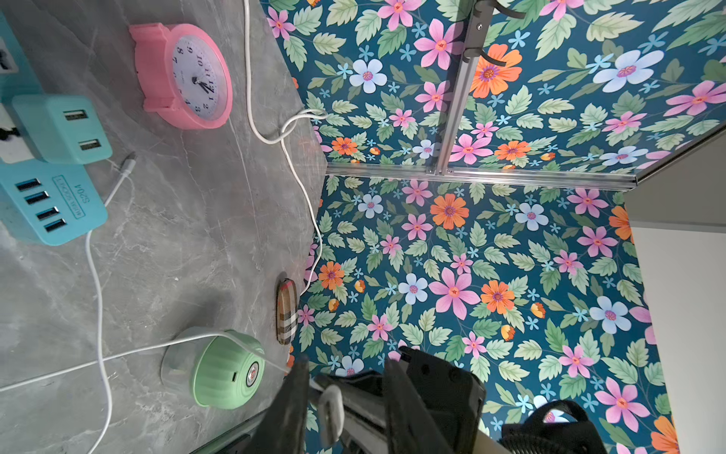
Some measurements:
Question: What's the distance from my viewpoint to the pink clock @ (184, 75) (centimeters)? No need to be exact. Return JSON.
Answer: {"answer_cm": 29}

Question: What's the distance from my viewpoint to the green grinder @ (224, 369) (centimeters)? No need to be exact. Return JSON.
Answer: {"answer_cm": 31}

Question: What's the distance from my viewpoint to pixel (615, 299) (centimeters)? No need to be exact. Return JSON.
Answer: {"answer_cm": 66}

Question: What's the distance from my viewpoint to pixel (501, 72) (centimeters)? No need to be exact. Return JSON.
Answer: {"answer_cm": 52}

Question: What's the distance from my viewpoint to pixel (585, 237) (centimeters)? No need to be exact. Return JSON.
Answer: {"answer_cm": 72}

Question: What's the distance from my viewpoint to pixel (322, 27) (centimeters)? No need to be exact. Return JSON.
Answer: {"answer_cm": 50}

